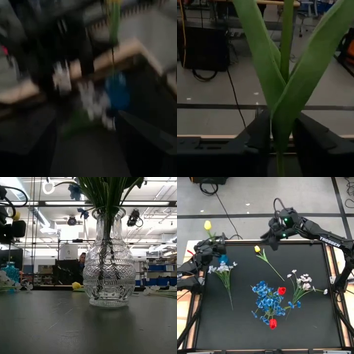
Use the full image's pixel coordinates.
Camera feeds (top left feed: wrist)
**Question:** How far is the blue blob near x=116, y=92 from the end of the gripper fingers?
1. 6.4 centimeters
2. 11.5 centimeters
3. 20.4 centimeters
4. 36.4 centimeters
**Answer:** 4

